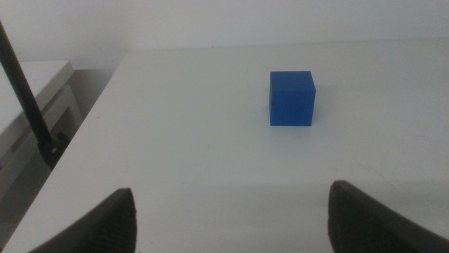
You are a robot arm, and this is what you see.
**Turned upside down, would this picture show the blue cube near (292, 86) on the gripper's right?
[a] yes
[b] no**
b

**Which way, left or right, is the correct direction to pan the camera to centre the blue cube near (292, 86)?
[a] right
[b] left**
a

